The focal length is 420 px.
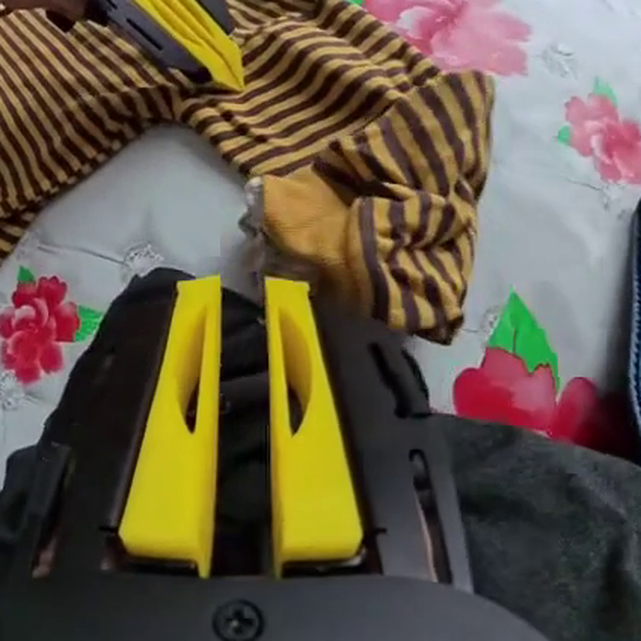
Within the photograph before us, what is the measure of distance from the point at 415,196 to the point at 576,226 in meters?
0.126

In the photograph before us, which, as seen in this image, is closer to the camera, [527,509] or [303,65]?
[527,509]

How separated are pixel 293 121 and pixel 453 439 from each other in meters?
0.198

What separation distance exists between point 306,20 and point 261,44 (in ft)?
0.141

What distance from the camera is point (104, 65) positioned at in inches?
10.14

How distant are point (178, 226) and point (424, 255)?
0.476ft

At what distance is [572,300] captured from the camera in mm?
220

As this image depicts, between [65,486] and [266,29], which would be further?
[266,29]

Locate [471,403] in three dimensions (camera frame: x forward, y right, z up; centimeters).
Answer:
(21.3, 7.9, -4.2)

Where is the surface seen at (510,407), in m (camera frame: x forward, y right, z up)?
(0.211, 0.100, -0.045)

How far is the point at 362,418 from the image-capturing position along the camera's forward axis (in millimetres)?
81

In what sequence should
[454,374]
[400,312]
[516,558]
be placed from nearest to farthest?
[516,558] < [400,312] < [454,374]

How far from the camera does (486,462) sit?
14.9cm

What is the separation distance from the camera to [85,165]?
240mm

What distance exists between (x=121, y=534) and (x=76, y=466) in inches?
0.62

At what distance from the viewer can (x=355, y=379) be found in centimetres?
8.8

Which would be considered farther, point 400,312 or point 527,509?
point 400,312

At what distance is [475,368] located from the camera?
8.51 inches

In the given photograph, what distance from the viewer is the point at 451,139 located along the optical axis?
0.174 m

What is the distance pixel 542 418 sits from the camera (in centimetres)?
20.9

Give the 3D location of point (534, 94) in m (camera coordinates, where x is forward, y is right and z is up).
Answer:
(0.244, 0.150, 0.145)

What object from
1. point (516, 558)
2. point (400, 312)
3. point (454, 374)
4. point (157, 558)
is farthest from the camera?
point (454, 374)
